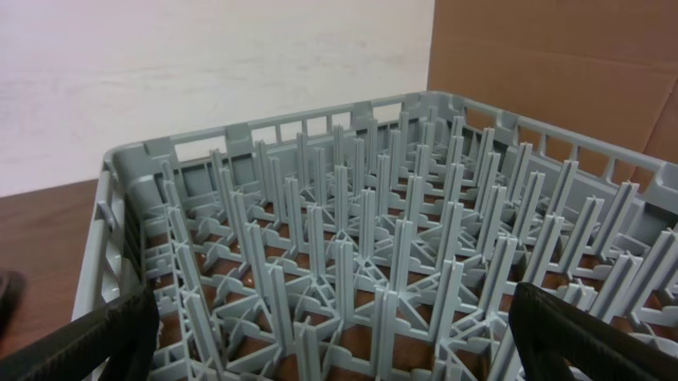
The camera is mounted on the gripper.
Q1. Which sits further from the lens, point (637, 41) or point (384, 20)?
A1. Point (384, 20)

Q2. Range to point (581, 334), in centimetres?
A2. ~6.6 cm

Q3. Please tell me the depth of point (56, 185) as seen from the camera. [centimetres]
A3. ~51.2 cm

